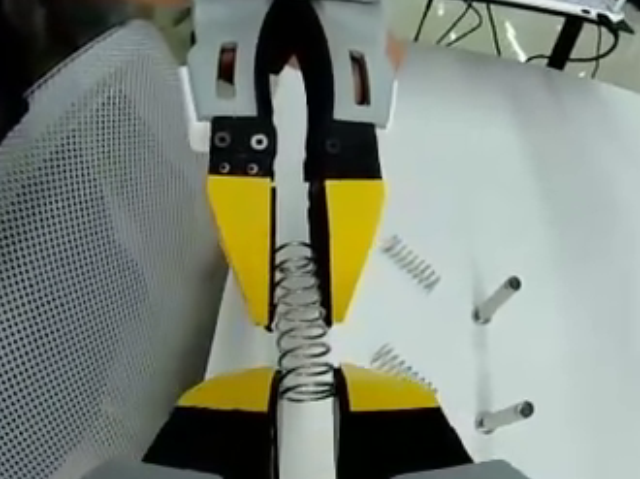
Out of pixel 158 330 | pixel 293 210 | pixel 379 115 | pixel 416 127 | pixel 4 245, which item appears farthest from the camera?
pixel 416 127

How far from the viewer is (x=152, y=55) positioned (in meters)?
0.240

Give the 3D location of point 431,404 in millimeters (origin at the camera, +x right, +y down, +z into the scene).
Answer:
(26, 38, 86)

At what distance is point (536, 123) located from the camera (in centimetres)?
44.6

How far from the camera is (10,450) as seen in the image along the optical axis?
0.508ft

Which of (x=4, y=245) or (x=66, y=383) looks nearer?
(x=4, y=245)

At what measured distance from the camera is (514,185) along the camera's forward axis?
385 mm

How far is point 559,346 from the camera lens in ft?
0.955

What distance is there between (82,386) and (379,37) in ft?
0.837

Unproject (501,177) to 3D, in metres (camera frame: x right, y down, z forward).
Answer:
(0.187, -0.059, 0.389)

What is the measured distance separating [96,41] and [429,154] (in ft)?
1.045

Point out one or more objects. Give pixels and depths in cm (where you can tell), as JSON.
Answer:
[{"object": "spring", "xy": [299, 303]}, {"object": "pins", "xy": [497, 299], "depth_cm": 27.0}]

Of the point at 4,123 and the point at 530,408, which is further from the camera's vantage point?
the point at 530,408

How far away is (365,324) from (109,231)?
0.621 ft

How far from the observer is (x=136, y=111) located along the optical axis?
242 mm

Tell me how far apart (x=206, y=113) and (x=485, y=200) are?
310 mm

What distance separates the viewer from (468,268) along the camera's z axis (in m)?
0.329

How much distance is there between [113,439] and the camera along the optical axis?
0.747 feet
